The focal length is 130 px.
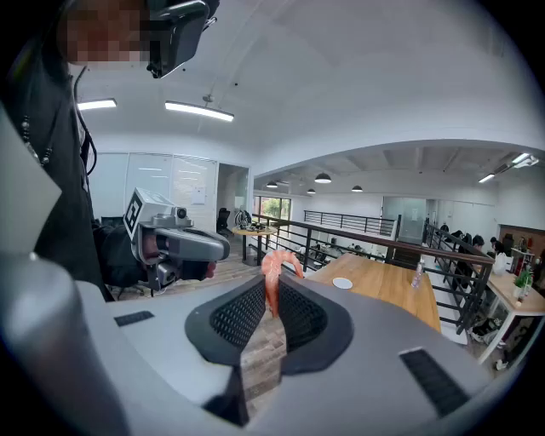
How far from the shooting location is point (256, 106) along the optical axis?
185.8 centimetres

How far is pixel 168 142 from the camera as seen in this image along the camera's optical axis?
5.827 feet

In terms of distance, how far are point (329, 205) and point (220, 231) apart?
4.435m

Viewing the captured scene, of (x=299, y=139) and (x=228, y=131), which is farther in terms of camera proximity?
(x=228, y=131)

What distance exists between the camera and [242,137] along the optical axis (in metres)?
2.482

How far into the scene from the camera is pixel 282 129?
2.107 m

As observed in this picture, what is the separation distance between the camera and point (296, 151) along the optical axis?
187.8 cm

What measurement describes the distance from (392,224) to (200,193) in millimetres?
5480

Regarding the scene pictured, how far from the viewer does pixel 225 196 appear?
157.47 inches

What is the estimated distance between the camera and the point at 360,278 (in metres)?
0.812

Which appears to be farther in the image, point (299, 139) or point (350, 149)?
point (299, 139)

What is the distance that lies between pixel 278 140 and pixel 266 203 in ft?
10.526

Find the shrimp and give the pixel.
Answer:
(271,266)

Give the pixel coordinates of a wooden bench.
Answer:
(387,290)

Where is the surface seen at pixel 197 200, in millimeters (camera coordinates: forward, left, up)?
(2281, 1430, 326)

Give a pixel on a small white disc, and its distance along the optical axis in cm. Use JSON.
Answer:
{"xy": [342, 283], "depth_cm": 77.8}

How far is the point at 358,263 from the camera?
3.425ft

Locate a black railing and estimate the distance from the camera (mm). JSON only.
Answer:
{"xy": [385, 241], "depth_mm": 988}

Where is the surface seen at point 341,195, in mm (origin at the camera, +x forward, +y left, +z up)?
(4829, -2859, 895)

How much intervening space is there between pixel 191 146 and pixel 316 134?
2.192 m

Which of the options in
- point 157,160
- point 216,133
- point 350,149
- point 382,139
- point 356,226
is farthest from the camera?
point 356,226
